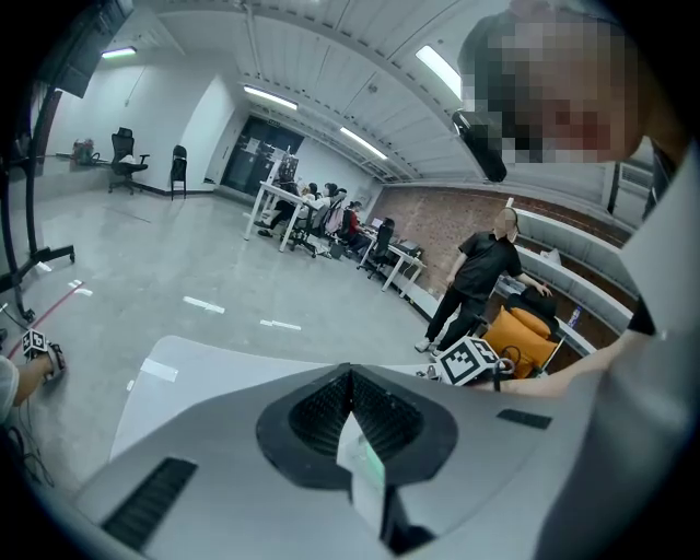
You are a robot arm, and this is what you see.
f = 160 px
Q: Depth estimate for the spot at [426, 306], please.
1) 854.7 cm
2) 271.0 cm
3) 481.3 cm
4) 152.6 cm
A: 2) 271.0 cm
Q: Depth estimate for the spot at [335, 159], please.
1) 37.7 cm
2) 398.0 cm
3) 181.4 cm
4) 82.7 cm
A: 2) 398.0 cm
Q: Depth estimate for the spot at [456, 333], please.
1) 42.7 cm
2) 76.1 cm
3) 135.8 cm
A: 3) 135.8 cm
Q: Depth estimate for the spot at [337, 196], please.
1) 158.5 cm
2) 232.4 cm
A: 2) 232.4 cm
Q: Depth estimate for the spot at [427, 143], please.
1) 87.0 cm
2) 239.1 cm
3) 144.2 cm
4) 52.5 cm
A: 2) 239.1 cm
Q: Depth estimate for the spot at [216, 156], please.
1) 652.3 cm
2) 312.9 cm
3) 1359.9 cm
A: 2) 312.9 cm
